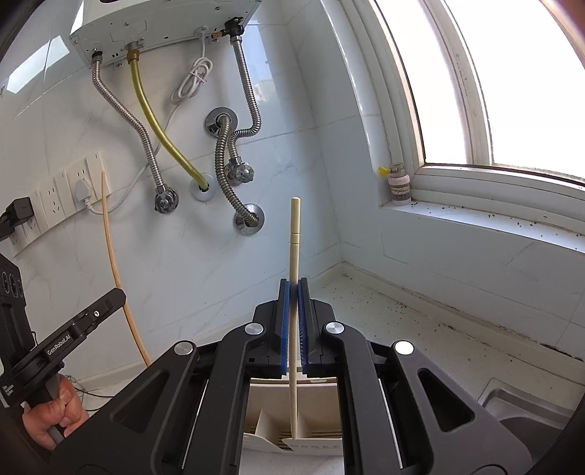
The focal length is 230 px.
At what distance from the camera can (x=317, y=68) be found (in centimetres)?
39.7

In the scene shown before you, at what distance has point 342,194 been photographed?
522mm

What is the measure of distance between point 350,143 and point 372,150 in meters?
0.052

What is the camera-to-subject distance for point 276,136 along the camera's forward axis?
1.494 feet

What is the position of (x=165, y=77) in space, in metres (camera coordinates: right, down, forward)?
(-0.244, -0.300, 0.310)

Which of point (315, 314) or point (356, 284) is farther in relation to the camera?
point (356, 284)

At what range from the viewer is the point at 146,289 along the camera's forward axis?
38.3 centimetres

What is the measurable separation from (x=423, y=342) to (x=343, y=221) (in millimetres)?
344

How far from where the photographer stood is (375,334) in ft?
1.291

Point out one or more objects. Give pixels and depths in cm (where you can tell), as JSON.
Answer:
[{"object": "small bottle", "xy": [398, 182], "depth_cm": 38.9}, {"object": "sink", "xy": [529, 406]}, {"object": "cream chopstick", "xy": [294, 234]}]

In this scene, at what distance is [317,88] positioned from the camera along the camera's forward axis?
0.428 metres

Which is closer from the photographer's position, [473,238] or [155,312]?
[473,238]

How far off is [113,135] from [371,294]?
26.00 inches

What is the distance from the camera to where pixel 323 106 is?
0.442 meters

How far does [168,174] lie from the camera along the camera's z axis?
366 mm

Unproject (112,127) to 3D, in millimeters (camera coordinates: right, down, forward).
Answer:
(-332, -194, 286)

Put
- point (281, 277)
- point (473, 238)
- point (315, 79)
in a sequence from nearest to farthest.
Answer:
1. point (473, 238)
2. point (315, 79)
3. point (281, 277)

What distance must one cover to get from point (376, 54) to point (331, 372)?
0.511 metres
